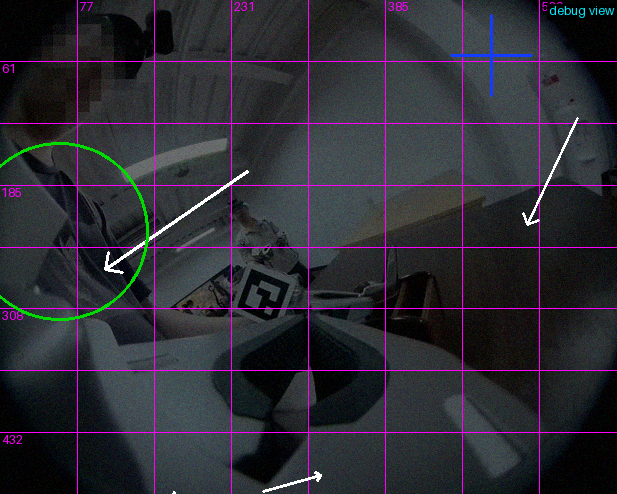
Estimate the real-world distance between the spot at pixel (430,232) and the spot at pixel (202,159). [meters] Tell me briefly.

roughly 3.1 m

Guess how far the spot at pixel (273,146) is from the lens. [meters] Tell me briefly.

Around 2.1 m.

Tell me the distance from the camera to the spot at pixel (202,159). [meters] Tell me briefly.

I'd estimate 2.0 m.

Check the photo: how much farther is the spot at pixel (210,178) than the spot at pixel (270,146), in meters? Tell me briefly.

0.5 m.

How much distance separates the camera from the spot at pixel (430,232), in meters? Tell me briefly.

It's roughly 0.5 m from the lens.

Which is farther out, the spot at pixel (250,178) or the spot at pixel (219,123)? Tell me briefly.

That would be the spot at pixel (250,178).

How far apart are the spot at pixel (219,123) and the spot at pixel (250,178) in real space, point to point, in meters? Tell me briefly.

I get 1.4 m.

